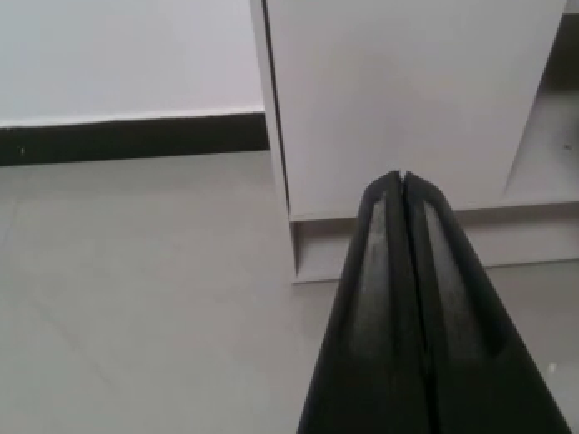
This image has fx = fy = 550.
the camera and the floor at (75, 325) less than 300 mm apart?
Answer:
No
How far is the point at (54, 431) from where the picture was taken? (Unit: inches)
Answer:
20.3 in
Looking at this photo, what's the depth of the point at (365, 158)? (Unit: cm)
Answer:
44.1 cm
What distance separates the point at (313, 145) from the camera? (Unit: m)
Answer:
0.426 m
